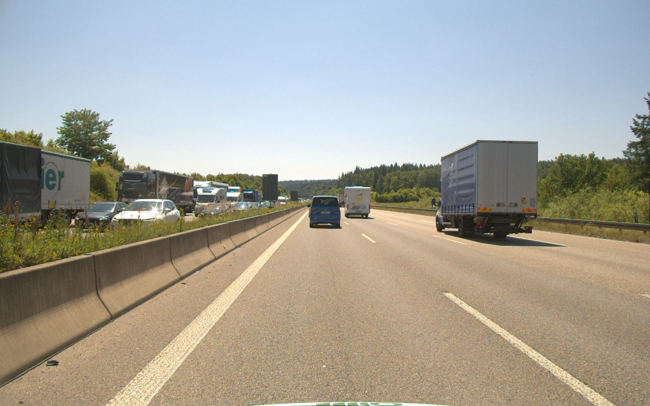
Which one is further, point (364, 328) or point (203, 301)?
point (203, 301)

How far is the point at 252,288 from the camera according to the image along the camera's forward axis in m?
9.64

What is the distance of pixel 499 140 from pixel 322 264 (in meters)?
11.3

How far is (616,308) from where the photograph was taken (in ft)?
27.4

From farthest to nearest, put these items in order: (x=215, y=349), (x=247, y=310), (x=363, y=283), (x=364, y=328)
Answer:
(x=363, y=283), (x=247, y=310), (x=364, y=328), (x=215, y=349)

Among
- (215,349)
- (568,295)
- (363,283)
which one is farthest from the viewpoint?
(363,283)

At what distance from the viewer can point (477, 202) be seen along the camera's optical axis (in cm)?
2247

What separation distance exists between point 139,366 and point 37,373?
857 mm

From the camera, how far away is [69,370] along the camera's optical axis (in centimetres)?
495

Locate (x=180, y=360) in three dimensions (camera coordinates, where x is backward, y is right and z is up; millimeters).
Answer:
(-5284, -1451, -1483)

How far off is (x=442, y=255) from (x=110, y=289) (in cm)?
1085

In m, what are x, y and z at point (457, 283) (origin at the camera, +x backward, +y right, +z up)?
(-10.64, 2.48, -1.55)

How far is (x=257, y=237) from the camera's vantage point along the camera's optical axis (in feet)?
75.7

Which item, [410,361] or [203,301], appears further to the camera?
[203,301]

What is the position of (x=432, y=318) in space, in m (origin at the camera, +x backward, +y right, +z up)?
(-7.51, 1.40, -1.55)

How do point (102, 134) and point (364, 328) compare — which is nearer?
point (364, 328)

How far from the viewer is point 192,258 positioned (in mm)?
11777

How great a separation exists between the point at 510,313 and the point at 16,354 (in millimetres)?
6185

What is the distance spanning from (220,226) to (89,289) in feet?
30.1

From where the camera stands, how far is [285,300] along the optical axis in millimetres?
8530

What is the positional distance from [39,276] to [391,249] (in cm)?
1379

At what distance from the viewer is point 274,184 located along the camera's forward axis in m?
44.6

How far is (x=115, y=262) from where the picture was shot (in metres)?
7.40
